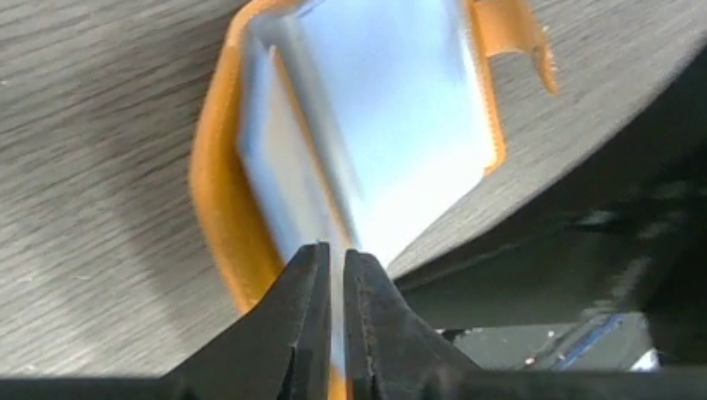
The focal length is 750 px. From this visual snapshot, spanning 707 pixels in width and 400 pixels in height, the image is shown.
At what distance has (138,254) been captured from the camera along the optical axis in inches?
7.98

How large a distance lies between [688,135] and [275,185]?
0.10 metres

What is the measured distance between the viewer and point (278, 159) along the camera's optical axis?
0.20 meters

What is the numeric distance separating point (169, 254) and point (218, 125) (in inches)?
1.76

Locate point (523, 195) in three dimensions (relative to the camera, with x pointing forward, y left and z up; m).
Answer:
(0.312, -0.071, 0.002)

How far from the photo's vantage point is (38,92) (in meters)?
0.17

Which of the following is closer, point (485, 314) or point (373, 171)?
point (485, 314)

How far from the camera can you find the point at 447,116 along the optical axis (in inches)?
9.95

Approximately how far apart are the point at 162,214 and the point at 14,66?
2.22 inches

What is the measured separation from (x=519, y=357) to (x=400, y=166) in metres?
0.14

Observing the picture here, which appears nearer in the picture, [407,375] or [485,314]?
[407,375]

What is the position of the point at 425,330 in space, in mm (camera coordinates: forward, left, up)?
(98, -9, -17)

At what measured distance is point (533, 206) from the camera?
17.8 cm

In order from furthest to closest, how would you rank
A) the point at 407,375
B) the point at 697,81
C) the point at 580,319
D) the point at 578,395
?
the point at 580,319
the point at 697,81
the point at 407,375
the point at 578,395

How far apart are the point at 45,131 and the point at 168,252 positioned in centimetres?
5.0

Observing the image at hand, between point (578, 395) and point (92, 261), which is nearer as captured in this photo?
point (578, 395)

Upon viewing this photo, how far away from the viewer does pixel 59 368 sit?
198mm

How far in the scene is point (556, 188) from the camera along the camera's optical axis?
17.5 cm

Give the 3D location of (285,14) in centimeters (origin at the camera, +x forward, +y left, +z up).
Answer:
(19.8, 1.8, 5.0)

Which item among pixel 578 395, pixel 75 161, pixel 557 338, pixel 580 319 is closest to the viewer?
pixel 578 395

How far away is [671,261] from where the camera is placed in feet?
0.59

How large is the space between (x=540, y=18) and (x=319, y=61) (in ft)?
0.36

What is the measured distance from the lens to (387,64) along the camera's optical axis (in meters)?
0.23
